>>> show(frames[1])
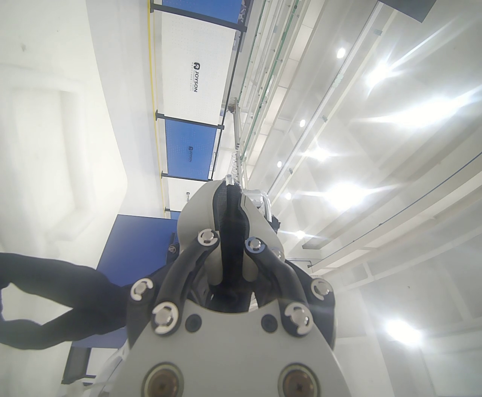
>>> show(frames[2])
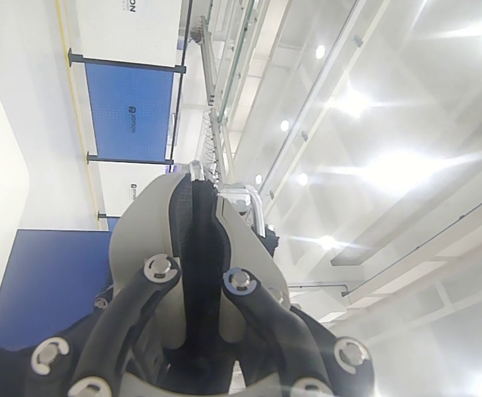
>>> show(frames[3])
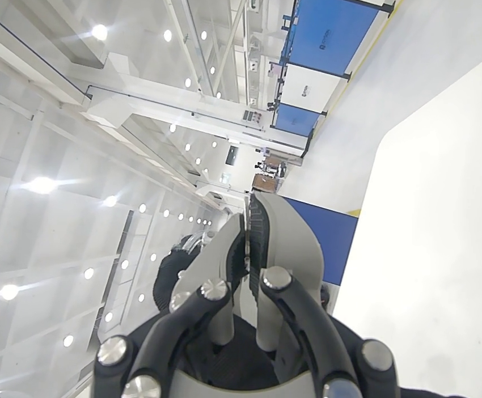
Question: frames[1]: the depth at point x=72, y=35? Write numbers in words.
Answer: one foot

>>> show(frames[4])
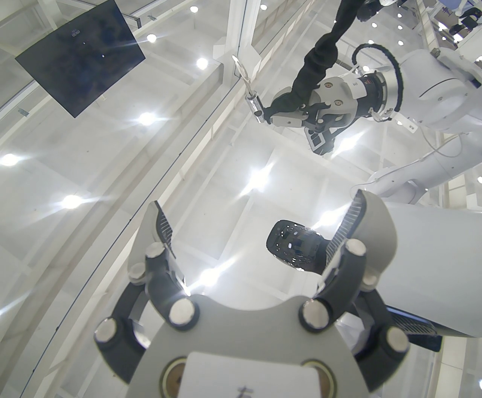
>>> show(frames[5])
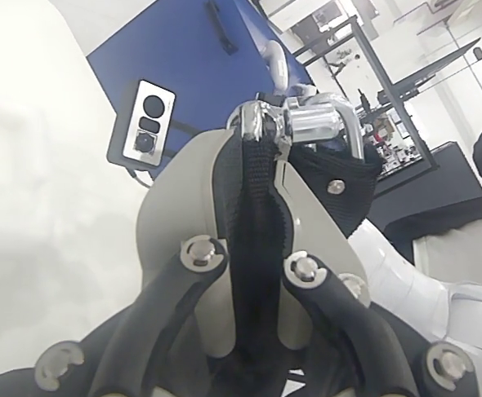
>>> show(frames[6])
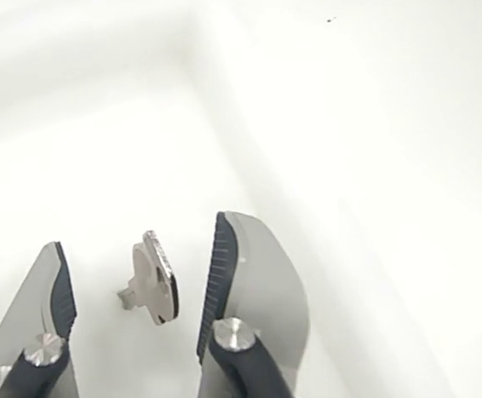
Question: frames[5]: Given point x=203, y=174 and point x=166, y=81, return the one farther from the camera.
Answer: point x=166, y=81

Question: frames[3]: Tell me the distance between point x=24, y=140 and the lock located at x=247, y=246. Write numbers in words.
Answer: twelve feet

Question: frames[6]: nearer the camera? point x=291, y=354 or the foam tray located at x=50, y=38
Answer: point x=291, y=354

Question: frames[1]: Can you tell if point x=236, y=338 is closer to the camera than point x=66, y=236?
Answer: yes

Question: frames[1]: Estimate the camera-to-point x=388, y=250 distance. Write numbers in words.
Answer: thirteen feet

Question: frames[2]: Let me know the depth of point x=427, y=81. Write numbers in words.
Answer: thirteen feet

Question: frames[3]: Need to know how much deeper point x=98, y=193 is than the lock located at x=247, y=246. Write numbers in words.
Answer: thirteen feet

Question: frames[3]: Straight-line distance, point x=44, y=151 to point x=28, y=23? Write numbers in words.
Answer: four feet

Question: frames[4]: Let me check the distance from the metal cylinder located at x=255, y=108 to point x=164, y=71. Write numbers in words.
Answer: fourteen feet

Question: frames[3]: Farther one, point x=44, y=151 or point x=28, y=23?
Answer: point x=44, y=151

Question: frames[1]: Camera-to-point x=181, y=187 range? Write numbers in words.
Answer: fourteen feet

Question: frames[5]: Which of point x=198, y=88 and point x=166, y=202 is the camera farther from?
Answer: point x=198, y=88

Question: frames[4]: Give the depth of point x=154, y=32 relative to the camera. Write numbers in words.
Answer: twelve feet

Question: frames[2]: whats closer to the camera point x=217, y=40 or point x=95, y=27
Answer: point x=95, y=27

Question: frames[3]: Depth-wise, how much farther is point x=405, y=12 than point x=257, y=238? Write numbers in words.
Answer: eight feet

